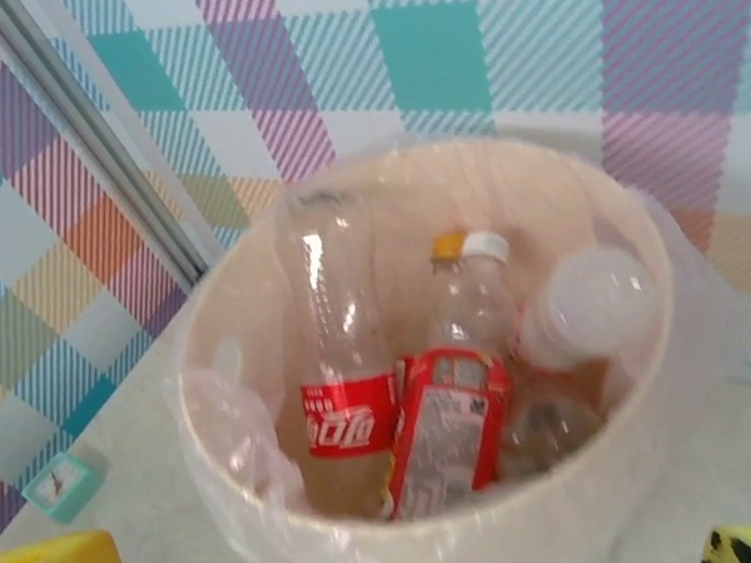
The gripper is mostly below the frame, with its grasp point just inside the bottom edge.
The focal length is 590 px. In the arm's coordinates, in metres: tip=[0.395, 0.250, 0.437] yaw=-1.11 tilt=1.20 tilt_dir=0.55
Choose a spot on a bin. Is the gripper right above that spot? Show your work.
Bin: at (422, 553)
Spot straight below the gripper: below the picture
Offset right in the picture ≈ -0.024 m
Offset up in the picture ≈ 0.053 m
Picture right, in the arm's axes = (cos(yaw), sin(yaw)) = (cos(-1.11), sin(-1.11)) = (0.445, -0.896)
Picture up, in the arm's axes = (-sin(yaw), cos(yaw)) = (0.896, 0.445)
Move = offset right * picture right + offset up * picture up = -0.024 * (0.445, -0.896) + 0.053 * (0.896, 0.445) = (0.037, 0.045) m
Goal = tip + move = (0.395, 0.250) + (0.037, 0.045) = (0.432, 0.295) m
Length of the move = sqrt(0.037^2 + 0.045^2) = 0.058 m
Lined up (within 0.02 m)? 0.058 >= 0.02, so no
